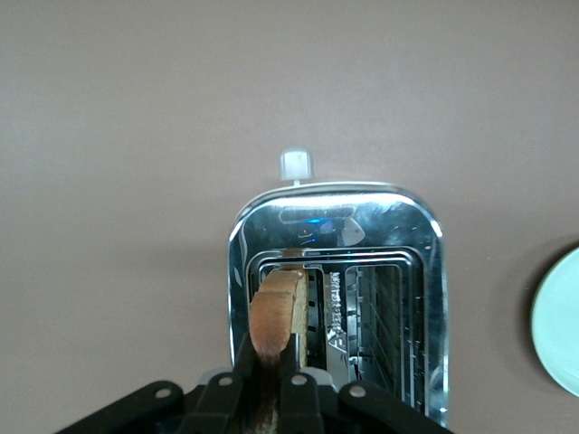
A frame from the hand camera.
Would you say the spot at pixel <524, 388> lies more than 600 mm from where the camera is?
no

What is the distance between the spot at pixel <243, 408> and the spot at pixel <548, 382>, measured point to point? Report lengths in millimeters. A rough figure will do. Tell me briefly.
It's about 458 mm.

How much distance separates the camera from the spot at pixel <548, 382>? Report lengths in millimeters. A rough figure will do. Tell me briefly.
The camera is 418 mm from the spot at pixel <548, 382>.

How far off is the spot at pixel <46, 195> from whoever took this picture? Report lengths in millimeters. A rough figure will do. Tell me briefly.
430 mm.

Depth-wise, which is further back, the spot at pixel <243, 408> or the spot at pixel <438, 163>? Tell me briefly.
The spot at pixel <438, 163> is the more distant one.

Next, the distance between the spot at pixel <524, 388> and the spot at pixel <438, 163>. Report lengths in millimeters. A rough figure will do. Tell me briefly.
Straight line: 292 mm.

